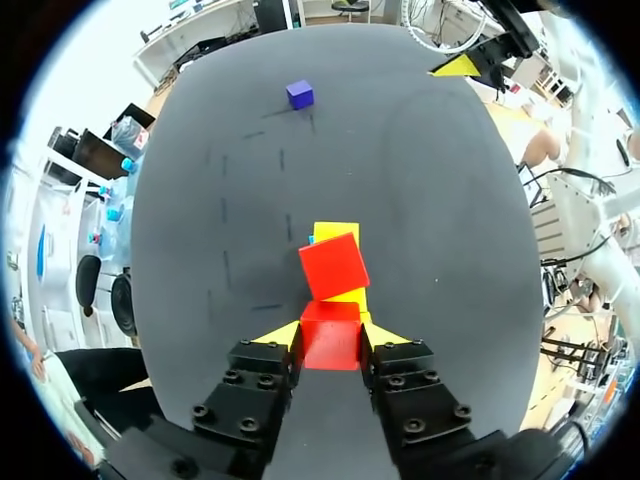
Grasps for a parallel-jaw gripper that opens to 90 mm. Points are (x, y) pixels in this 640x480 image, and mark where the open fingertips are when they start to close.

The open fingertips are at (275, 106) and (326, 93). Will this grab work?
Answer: Yes

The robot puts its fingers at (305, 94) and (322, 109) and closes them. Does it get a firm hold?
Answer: No

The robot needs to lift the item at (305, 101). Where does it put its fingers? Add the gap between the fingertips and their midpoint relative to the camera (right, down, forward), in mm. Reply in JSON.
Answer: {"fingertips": [[284, 105], [316, 93]], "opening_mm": 54, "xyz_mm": [-44, -218, 259]}

